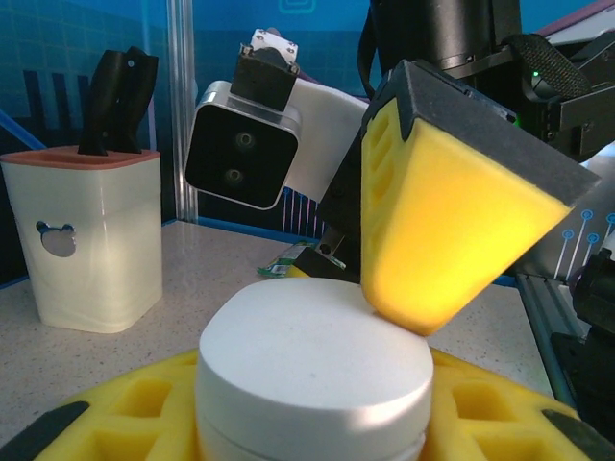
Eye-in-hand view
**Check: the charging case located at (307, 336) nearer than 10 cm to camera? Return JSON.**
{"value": true}

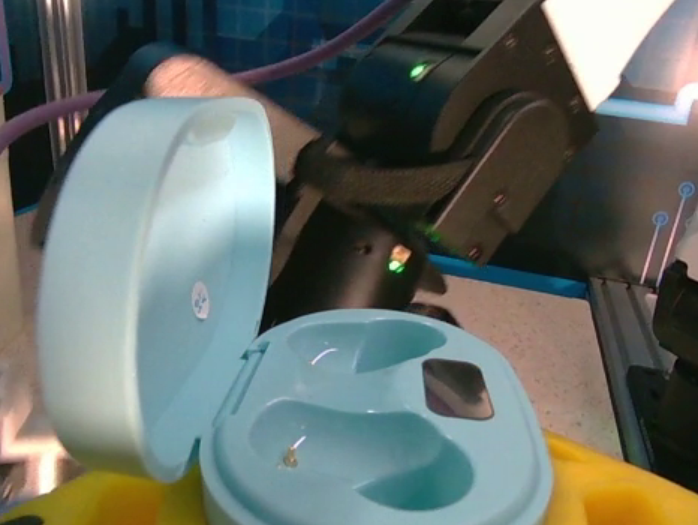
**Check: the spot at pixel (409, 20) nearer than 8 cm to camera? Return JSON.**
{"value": false}

